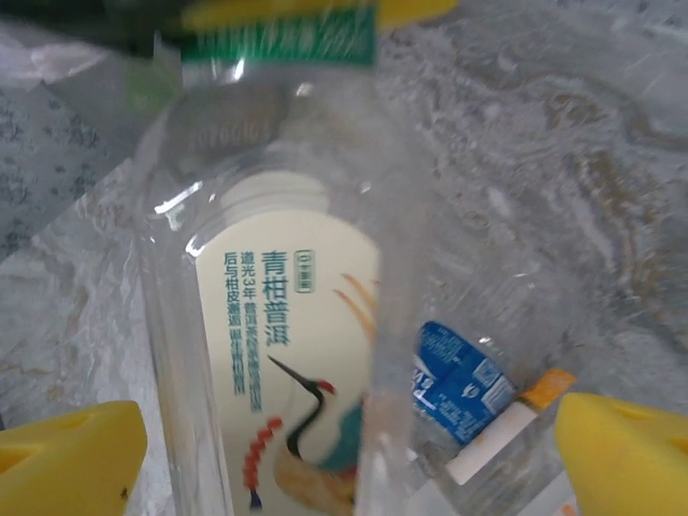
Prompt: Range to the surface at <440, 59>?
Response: 47.0 centimetres

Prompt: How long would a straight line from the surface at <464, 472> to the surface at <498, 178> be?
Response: 24.5 centimetres

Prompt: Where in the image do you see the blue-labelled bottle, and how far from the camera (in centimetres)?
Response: <462, 381>, 23.3 centimetres

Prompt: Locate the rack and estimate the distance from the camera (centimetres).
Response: I'd need a view that shows the rack, and this one doesn't.

